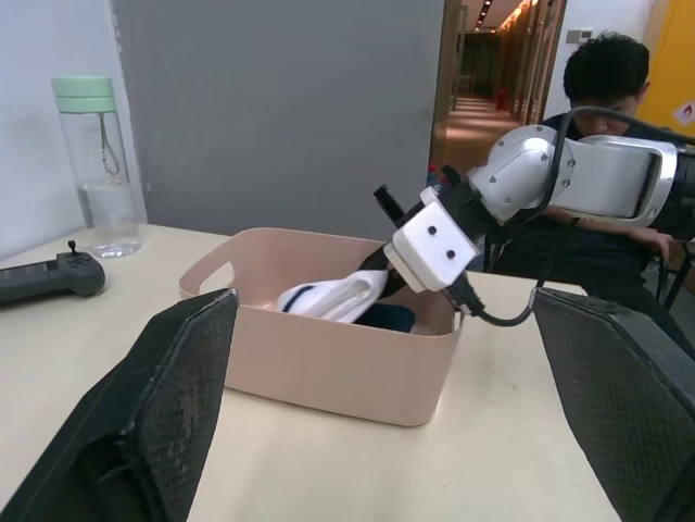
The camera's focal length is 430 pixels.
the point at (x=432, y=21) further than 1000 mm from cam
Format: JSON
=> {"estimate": false}
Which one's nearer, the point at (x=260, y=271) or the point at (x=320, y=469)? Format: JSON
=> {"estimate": "point at (x=320, y=469)"}
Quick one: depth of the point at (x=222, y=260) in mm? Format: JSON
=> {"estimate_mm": 451}
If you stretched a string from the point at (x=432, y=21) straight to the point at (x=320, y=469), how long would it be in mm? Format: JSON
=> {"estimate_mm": 627}
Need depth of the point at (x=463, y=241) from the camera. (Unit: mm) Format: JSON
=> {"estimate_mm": 296}
